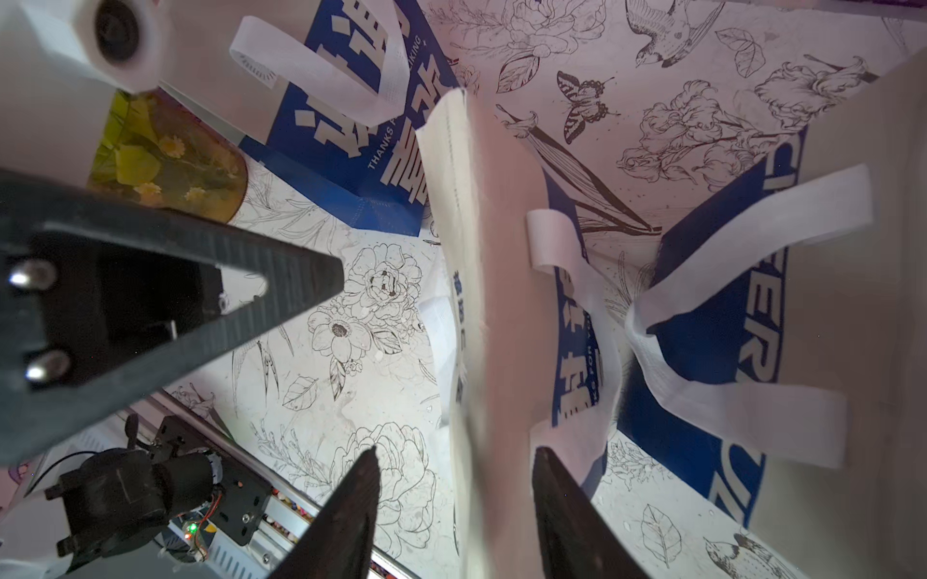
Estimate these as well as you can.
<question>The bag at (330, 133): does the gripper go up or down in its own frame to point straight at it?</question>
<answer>up</answer>
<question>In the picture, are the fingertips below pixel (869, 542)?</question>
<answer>no</answer>
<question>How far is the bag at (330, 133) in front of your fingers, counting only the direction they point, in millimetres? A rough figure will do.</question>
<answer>236 mm</answer>
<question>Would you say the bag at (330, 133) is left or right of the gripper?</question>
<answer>left</answer>
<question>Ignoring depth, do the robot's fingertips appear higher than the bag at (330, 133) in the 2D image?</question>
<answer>no</answer>
